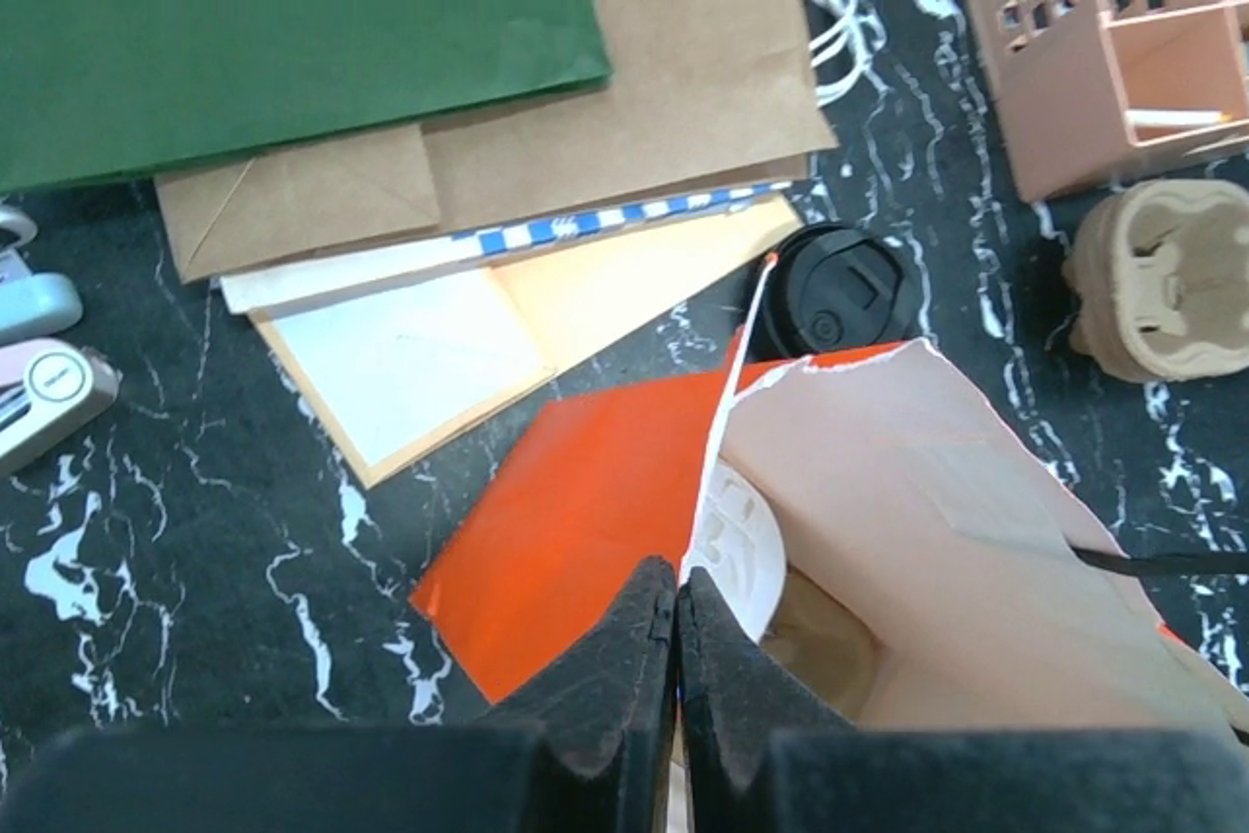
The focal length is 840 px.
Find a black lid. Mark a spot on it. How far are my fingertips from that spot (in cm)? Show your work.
Where the fingertips would meet: pixel (673, 575), depth ≈ 14.9 cm
Black lid: pixel (837, 290), depth ≈ 43.1 cm
Ahead = object depth − fingertip depth = 43.1 − 14.9 = 28.2 cm
Right of the fingertips ≈ 7.9 cm
Down from the fingertips ≈ -11.2 cm
Straight-line distance = √(ahead² + right² + down²) = √(28.2² + 7.9² + (-11.2)²) = 31.4 cm
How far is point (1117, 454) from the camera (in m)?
0.52
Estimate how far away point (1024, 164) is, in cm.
49.7
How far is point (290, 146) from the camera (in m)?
0.36
